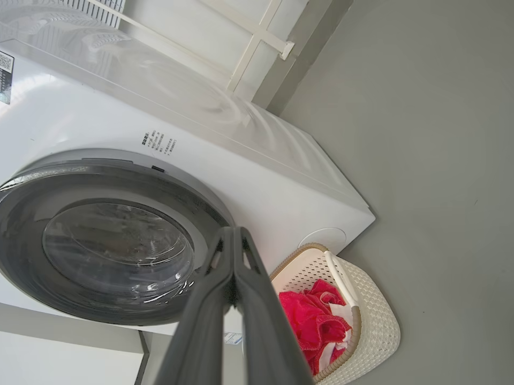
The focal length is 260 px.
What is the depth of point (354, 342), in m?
0.35
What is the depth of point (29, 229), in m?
0.46
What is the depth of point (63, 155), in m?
0.38
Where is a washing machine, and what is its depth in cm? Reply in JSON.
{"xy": [92, 156], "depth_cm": 37.4}
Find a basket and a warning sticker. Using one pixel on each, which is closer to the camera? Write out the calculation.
Basket: at (311, 263), depth ≈ 53.7 cm
Warning sticker: at (161, 143), depth ≈ 39.4 cm
Compare the depths: 39.4 < 53.7
Closer to the camera: warning sticker
